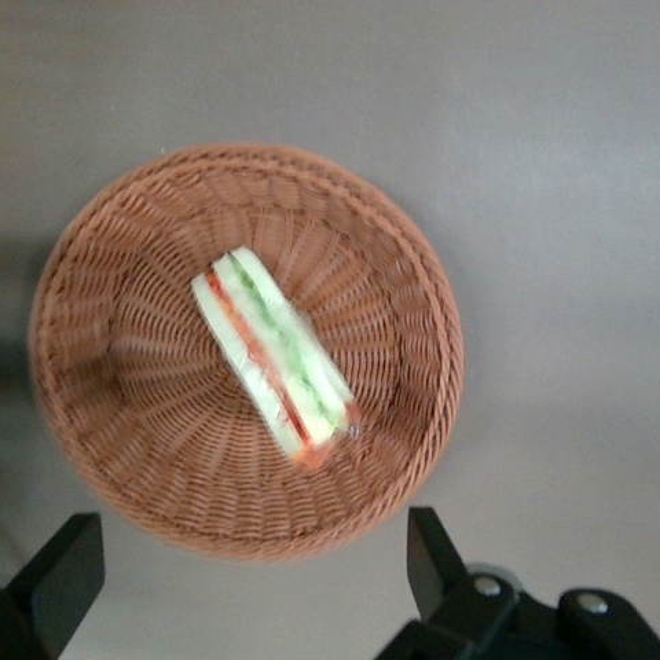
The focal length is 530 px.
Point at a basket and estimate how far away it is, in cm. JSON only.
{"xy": [153, 418], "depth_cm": 41.5}
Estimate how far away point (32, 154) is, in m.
0.380
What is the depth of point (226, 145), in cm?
32.5
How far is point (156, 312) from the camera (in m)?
0.391
